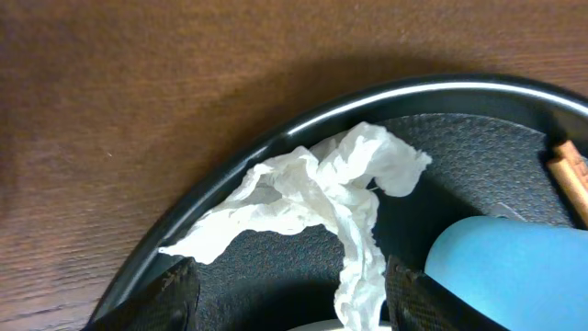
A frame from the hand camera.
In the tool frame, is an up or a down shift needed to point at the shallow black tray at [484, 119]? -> Up
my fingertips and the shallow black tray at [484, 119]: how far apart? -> Approx. 127 mm
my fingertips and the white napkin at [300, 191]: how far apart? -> Approx. 30 mm
